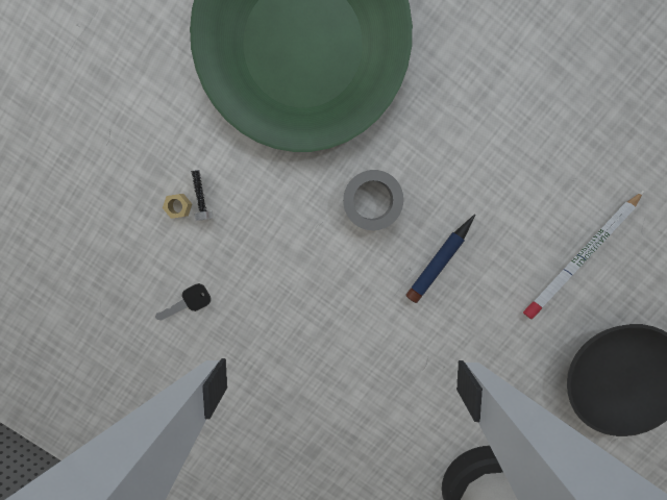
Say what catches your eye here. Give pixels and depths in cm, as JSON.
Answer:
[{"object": "marker", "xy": [439, 261], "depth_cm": 31.8}, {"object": "key", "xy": [189, 301], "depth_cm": 33.7}, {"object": "plate", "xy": [301, 66], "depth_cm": 30.4}, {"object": "pencil", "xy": [582, 256], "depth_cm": 31.8}, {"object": "bowl", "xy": [621, 380], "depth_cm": 33.9}, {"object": "bolt", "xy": [200, 197], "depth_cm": 31.6}]

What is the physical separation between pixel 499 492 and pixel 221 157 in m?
0.368

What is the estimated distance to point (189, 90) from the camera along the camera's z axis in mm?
312

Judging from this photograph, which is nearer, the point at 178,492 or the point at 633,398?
the point at 633,398

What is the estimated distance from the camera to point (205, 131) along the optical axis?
31.7 centimetres

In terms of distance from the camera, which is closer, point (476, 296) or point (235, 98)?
point (235, 98)

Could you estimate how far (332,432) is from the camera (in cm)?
35.8

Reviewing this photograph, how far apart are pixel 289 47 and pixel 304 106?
4.7 cm

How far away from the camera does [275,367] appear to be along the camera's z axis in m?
0.349

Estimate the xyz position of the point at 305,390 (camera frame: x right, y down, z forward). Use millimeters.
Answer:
(-26, 131, 352)

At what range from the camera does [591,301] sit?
13.08 inches

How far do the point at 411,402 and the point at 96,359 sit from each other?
29.7 cm

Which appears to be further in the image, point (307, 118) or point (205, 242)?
point (205, 242)

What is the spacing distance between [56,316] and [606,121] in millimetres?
508

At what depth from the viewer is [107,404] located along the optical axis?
14.14 inches

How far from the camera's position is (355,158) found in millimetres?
318

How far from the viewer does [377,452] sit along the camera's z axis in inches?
14.18

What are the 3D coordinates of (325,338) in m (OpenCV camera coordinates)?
(-0.007, 0.080, 0.343)
